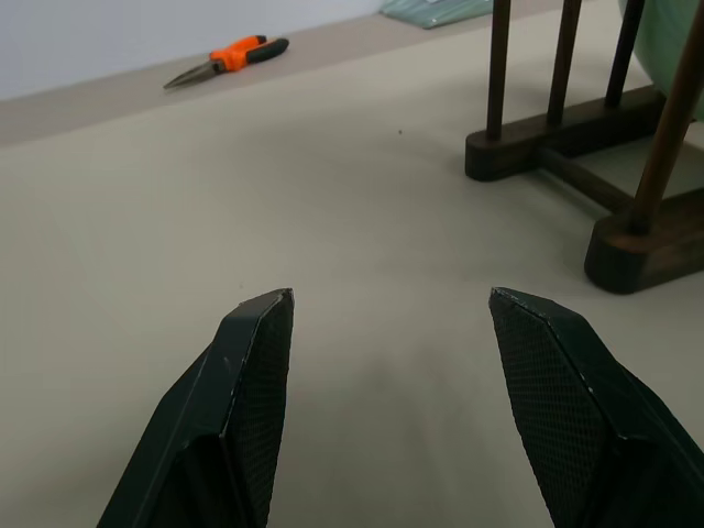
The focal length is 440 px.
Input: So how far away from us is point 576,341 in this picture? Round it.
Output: 7 centimeters
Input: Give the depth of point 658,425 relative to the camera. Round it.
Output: 6 centimeters
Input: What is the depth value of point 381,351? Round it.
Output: 14 centimeters
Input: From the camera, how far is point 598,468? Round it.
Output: 6 centimeters
